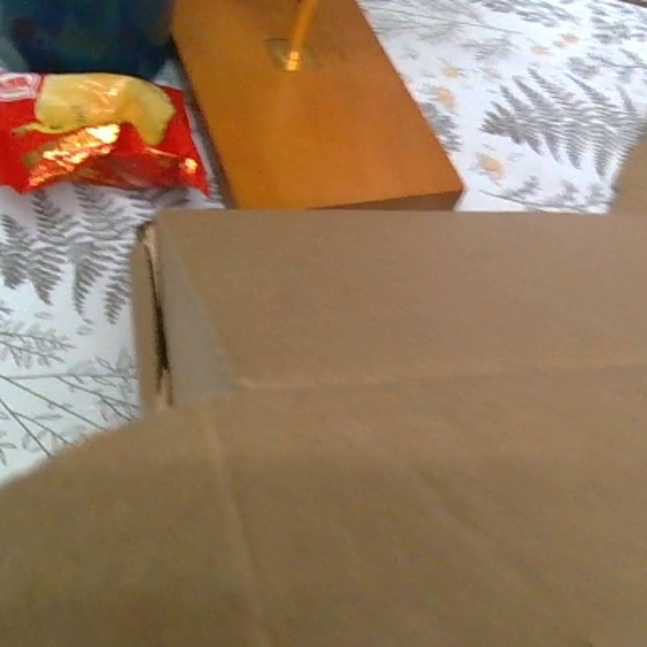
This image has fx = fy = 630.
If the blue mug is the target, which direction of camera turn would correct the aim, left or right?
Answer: left
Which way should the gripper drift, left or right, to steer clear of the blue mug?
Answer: right
